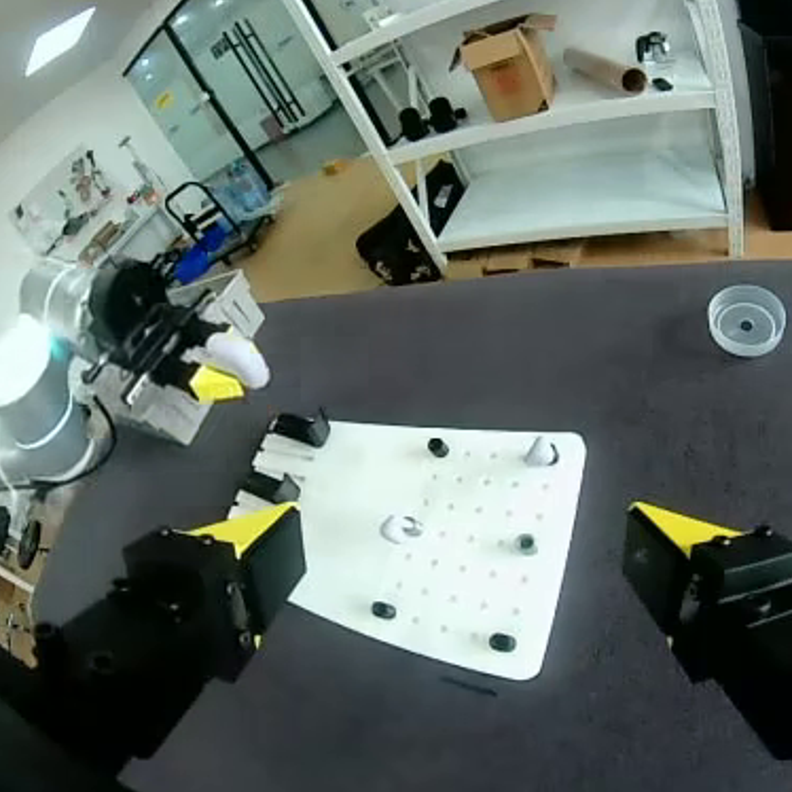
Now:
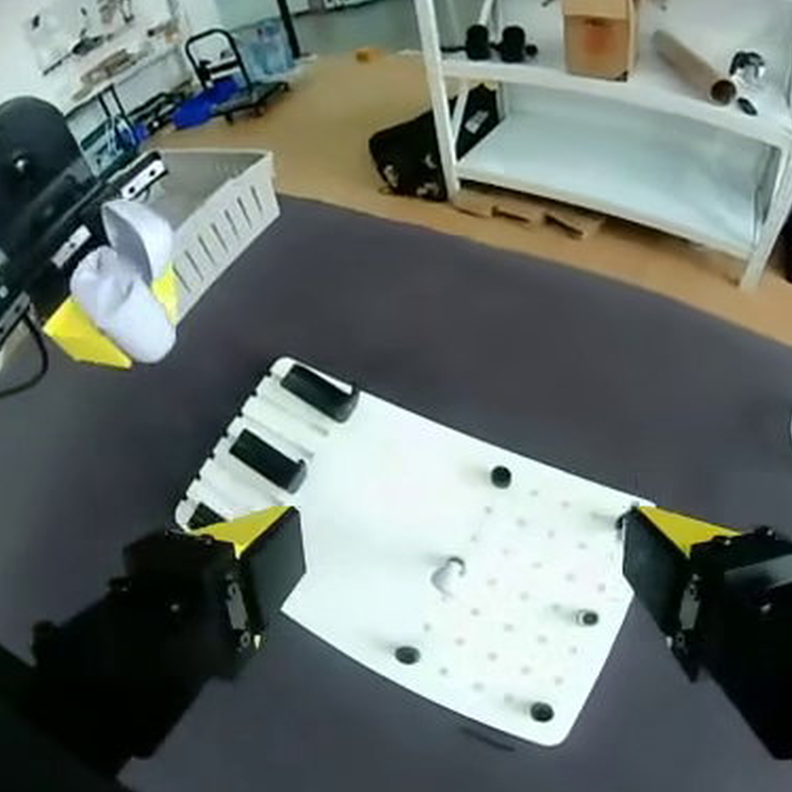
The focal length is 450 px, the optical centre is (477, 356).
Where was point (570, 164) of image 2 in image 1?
[537, 204]
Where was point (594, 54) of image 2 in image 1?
[510, 95]
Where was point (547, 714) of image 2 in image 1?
[508, 644]
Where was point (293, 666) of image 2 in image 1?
[304, 647]
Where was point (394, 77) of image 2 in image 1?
[365, 181]
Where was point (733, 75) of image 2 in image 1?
[642, 61]
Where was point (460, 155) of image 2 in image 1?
[438, 231]
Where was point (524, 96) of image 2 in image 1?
[477, 158]
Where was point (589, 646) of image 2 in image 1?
[538, 575]
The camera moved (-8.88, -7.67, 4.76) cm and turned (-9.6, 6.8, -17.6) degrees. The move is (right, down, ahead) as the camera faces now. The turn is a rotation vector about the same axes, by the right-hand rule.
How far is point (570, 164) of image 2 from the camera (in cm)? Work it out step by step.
In image 1: (537, 204)
Lens distortion: too large to triangulate
Depth by eye: about 149.6 cm
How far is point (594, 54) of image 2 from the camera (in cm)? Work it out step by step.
In image 1: (510, 95)
Lens distortion: too large to triangulate
Depth by eye: about 95.2 cm
